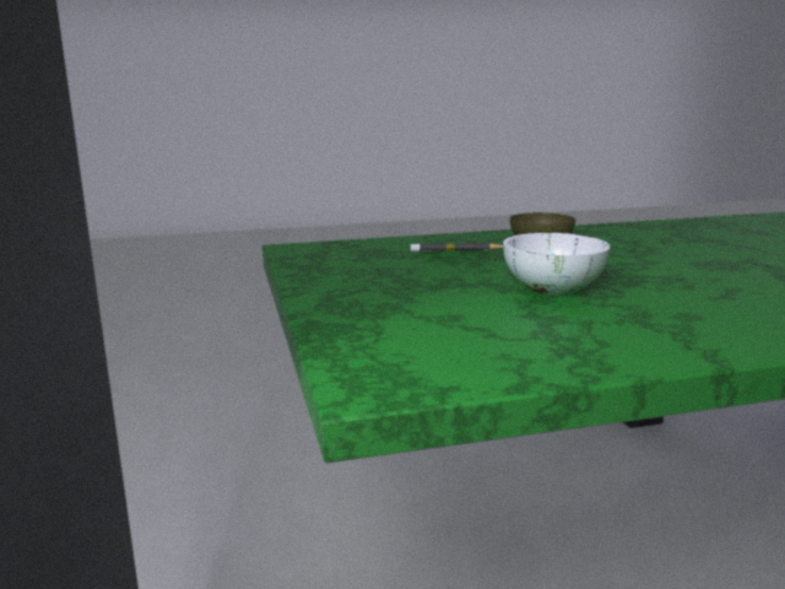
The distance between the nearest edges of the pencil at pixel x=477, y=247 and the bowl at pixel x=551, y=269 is 12.2 cm.
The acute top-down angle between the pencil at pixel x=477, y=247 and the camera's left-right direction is 1°.
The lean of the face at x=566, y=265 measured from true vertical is 9°.
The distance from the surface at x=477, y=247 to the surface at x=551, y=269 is 21.6 cm.
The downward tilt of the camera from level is 17°.
